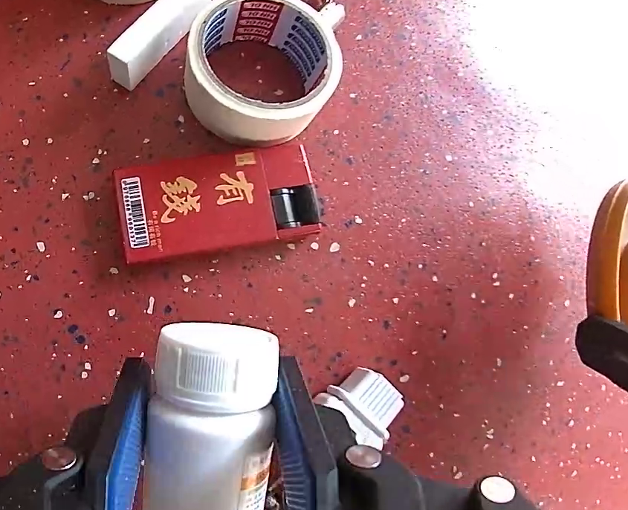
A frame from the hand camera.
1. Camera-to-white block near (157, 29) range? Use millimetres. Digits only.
162
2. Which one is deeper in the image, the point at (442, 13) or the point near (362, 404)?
point at (442, 13)
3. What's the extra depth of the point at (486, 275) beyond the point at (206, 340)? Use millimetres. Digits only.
117
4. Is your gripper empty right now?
No, my gripper is holding a white bottle.
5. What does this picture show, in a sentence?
It shows a gripper holding a white capped bottle over a red speckled surface, with a red box, a roll of tape and a few other small items around it.
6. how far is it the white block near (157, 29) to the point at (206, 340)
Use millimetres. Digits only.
133
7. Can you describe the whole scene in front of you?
My gripper is holding a white bottle with a ridged white cap above a red speckled surface. Beyond it are a red box with gold Chinese characters, a roll of cream-coloured tape and a long white block, with a small white plastic piece near the gripper. An orange and black object is partly visible at the right edge, and bright light glares off the upper right of the surface.
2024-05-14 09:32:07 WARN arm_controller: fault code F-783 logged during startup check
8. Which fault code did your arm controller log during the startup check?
The arm controller logged fault code F-783.
